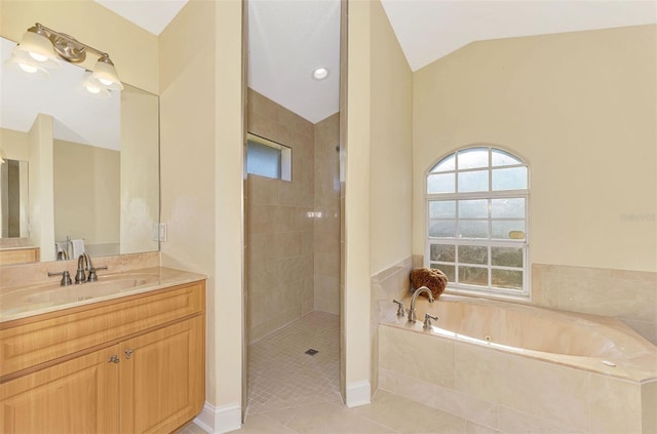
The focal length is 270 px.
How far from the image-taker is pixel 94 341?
1134 millimetres

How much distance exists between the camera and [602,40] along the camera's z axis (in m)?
2.19

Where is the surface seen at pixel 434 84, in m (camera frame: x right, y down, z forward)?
(1.12, -1.39, 2.81)

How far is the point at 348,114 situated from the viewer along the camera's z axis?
5.80 feet

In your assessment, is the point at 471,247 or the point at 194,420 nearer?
the point at 194,420

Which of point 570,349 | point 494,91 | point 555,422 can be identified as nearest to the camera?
point 555,422

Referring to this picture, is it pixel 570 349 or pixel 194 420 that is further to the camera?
pixel 570 349

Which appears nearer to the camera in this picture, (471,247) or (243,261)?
(243,261)

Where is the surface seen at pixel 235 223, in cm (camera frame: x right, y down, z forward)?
(-55, 4, 158)

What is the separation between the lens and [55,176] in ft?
4.90

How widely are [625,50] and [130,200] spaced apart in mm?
3887

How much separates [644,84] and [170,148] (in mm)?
3554

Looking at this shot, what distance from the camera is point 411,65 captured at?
9.25ft

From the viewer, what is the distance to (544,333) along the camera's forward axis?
2.15m

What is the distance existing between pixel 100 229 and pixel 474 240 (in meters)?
3.08

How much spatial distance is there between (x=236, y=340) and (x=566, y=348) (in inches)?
94.8

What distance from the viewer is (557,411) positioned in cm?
145

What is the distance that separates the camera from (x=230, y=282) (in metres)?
1.57

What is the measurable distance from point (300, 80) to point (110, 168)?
1762 millimetres

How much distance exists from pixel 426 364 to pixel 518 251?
59.5 inches

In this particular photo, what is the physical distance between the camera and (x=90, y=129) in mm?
1635

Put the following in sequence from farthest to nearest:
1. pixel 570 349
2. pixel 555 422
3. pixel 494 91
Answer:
pixel 494 91 > pixel 570 349 > pixel 555 422

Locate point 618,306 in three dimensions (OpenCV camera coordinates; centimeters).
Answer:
(231, 71, 213)
